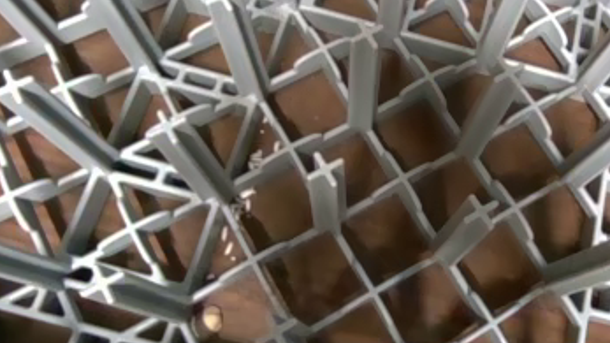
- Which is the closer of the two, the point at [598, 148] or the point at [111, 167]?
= point at [598, 148]
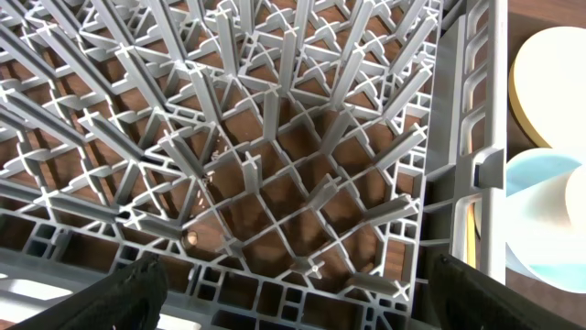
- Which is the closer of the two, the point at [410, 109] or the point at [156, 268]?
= point at [156, 268]
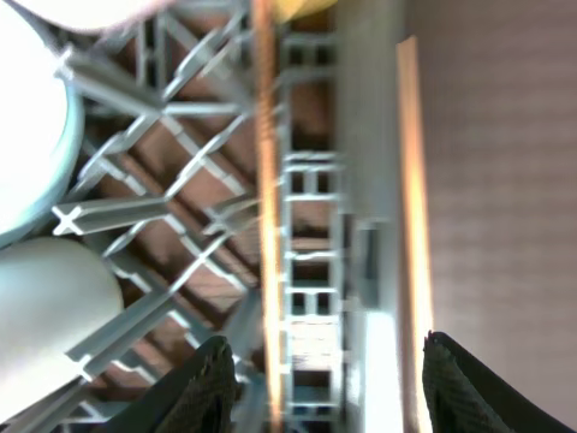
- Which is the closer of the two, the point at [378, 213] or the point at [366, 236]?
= point at [378, 213]
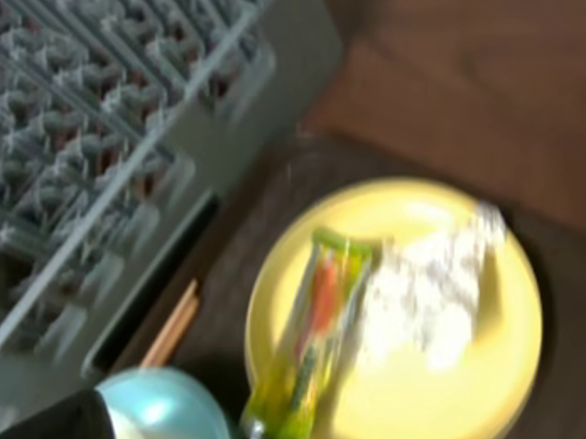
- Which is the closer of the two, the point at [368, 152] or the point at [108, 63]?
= point at [368, 152]
